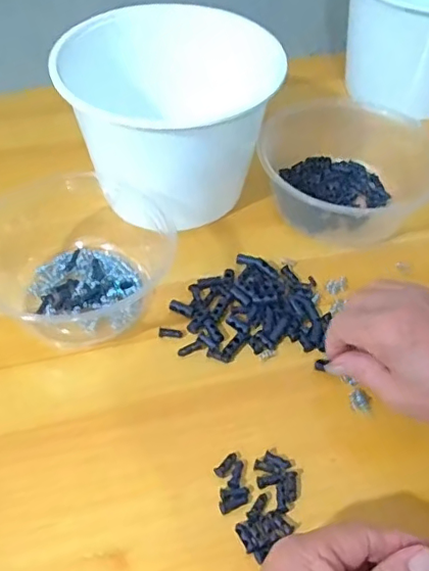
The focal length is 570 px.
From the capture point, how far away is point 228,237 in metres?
0.453

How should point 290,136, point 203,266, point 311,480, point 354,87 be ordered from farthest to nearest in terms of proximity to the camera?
1. point 354,87
2. point 290,136
3. point 203,266
4. point 311,480

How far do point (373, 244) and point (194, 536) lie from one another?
26.1 cm

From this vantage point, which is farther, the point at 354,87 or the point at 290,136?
the point at 354,87

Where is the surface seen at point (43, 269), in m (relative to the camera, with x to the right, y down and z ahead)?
(-0.125, -0.012, 0.416)

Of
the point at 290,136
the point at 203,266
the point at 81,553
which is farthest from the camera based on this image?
the point at 290,136

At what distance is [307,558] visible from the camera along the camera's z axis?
0.236m

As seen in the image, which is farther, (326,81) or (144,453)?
(326,81)

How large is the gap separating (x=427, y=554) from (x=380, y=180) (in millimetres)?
324

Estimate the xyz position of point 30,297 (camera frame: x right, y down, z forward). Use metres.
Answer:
(-0.130, 0.009, 0.401)

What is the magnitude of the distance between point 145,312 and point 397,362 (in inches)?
6.78

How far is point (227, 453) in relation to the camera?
1.097 feet

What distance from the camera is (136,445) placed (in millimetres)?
341

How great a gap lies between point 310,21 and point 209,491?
0.480 m

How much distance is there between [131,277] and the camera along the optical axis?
41.3 centimetres

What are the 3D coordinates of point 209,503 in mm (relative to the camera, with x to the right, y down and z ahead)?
(-3, 122, 314)

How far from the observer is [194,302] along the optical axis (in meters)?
0.405

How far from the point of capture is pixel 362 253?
44.5cm

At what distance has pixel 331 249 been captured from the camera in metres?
0.449

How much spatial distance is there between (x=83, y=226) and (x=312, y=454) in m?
0.239

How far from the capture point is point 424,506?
1.031 feet

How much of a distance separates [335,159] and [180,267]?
0.179m
